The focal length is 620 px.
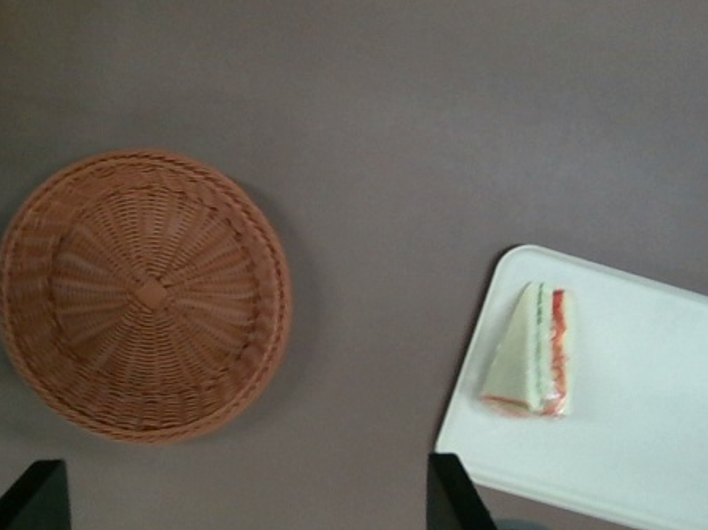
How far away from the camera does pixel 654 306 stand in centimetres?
66.6

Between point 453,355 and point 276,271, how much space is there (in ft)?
0.714

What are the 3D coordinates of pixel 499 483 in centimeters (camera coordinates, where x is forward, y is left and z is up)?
(68.7, -16.1, -24.2)

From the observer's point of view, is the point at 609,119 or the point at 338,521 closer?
the point at 609,119

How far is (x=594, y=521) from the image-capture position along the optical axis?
699 mm

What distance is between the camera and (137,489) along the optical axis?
67.8 centimetres

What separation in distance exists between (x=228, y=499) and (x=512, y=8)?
1.980 feet

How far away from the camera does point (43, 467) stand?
13.6 cm

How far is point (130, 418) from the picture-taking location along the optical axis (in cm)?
62.7

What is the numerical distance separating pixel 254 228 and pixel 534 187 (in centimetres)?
29.3

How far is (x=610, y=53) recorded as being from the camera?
0.630 meters

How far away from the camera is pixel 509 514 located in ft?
2.280

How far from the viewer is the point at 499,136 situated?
0.637 metres

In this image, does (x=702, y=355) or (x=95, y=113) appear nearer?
(x=95, y=113)

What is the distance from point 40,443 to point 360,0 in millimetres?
586

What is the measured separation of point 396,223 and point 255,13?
0.257m

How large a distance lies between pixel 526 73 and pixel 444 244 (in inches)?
7.59

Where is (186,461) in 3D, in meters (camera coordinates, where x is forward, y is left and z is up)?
(0.675, 0.186, -0.218)

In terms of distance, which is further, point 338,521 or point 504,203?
point 338,521

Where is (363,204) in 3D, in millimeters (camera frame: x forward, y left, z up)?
(642, -9, 63)

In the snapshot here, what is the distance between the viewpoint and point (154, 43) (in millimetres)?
611
